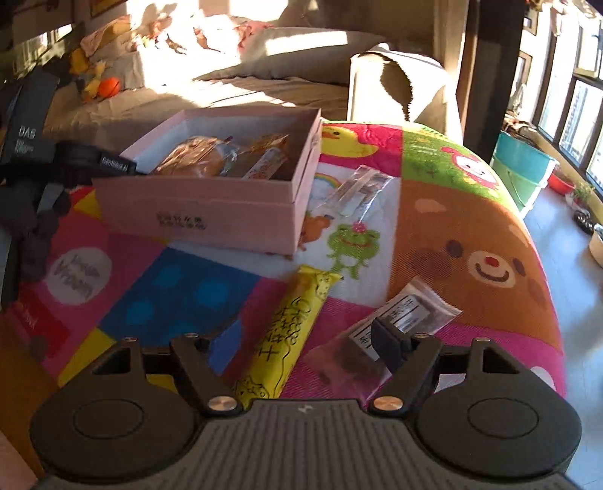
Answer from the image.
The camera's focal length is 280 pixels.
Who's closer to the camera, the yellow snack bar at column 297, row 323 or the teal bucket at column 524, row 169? The yellow snack bar.
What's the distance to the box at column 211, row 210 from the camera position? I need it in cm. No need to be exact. Approximately 21 cm.
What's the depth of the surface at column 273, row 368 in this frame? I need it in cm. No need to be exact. Approximately 14 cm.
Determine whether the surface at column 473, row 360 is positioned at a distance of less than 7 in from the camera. Yes.
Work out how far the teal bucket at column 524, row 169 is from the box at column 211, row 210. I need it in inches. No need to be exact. Approximately 53 in.
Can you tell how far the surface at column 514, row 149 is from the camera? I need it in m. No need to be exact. Approximately 0.95 m.
